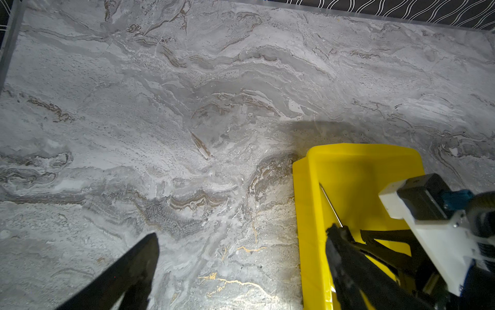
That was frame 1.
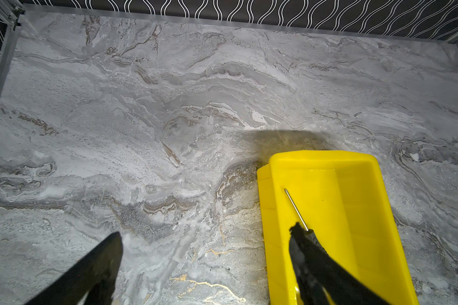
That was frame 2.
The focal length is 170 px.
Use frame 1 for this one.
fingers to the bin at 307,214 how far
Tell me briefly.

6.6 inches away.

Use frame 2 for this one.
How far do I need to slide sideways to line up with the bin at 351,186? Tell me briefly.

Estimate: 10.0 inches to the right.

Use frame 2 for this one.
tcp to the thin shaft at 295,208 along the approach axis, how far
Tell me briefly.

Around 6.4 inches to go.

